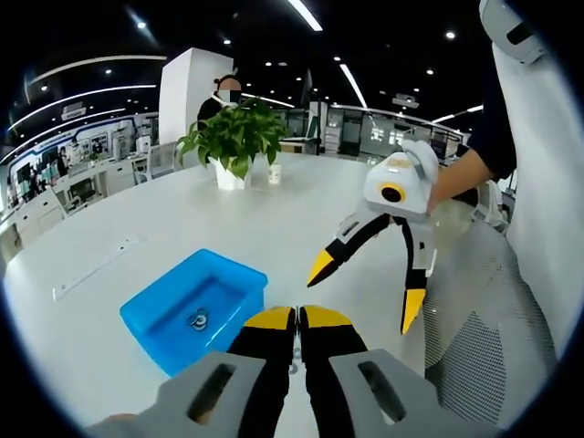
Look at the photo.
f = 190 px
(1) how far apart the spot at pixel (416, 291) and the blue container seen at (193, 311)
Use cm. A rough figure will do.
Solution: about 27 centimeters
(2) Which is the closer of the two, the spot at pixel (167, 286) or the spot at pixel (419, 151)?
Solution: the spot at pixel (419, 151)
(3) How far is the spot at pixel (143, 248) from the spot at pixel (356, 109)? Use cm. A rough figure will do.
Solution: about 601 centimeters
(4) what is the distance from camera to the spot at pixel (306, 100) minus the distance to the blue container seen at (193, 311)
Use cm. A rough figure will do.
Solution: about 140 centimeters
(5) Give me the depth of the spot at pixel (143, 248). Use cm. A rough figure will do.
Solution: about 32 centimeters
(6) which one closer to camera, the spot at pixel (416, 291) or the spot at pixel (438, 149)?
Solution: the spot at pixel (416, 291)
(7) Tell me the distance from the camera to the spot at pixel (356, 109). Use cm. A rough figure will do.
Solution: about 485 centimeters
